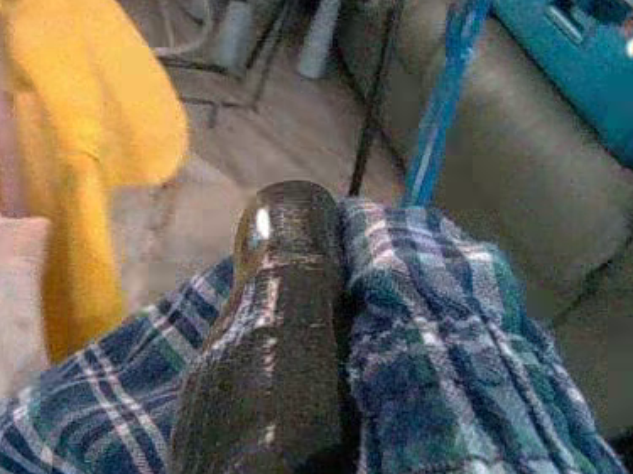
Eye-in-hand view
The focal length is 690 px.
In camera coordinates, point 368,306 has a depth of 7.2cm.
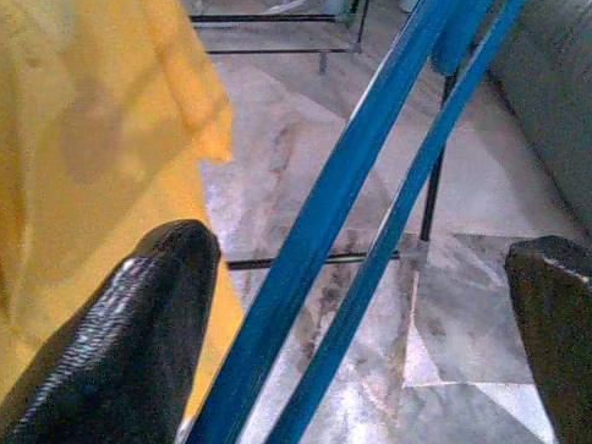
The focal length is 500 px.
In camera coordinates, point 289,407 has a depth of 9.8cm.
